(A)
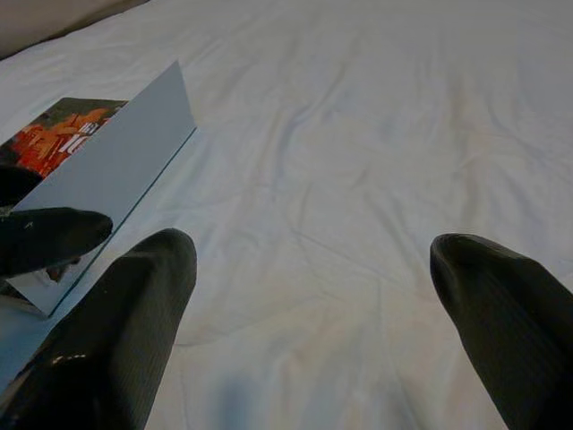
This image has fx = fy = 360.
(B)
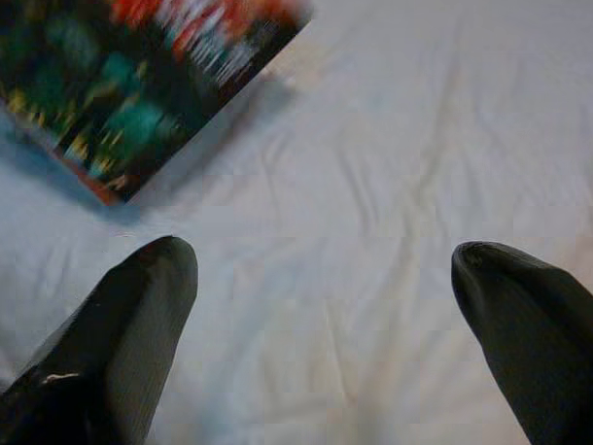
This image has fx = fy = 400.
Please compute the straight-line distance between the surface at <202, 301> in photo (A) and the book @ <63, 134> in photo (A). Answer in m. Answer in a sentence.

The real-world distance between the surface at <202, 301> in photo (A) and the book @ <63, 134> in photo (A) is approximately 0.208 metres.

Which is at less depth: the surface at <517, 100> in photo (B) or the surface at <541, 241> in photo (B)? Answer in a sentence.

Looking at the surface at <517, 100> in photo (B) and the surface at <541, 241> in photo (B), what sits nearer the lens is the surface at <541, 241> in photo (B).

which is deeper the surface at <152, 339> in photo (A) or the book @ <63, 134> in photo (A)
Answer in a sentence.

Out of the surface at <152, 339> in photo (A) and the book @ <63, 134> in photo (A), the one further from the camera is the book @ <63, 134> in photo (A).

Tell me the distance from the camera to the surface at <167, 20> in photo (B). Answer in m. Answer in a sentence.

Measured from the camera, the surface at <167, 20> in photo (B) is 0.243 metres away.

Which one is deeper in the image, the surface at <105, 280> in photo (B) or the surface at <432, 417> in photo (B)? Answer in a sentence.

Looking at the surface at <432, 417> in photo (B) and the surface at <105, 280> in photo (B), the one further back is the surface at <432, 417> in photo (B).

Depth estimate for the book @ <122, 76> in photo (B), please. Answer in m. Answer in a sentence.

Looking through the camera, the book @ <122, 76> in photo (B) is about 0.241 metres away.

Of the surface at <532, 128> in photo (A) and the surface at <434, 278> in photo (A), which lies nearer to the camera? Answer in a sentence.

Checking the surface at <532, 128> in photo (A) against the surface at <434, 278> in photo (A), the one with less depth is the surface at <434, 278> in photo (A).

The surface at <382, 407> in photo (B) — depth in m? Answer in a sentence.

The camera depth at the surface at <382, 407> in photo (B) is 0.214 metres.

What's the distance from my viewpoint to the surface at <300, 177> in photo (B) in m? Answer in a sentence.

Looking through the camera, the surface at <300, 177> in photo (B) is about 0.294 metres away.

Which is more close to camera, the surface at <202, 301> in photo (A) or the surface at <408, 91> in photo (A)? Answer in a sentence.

In the comparison between the surface at <202, 301> in photo (A) and the surface at <408, 91> in photo (A), the closer to the camera is the surface at <202, 301> in photo (A).

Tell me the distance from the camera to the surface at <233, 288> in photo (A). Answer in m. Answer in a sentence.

The distance from the camera to the surface at <233, 288> in photo (A) is 0.216 metres.

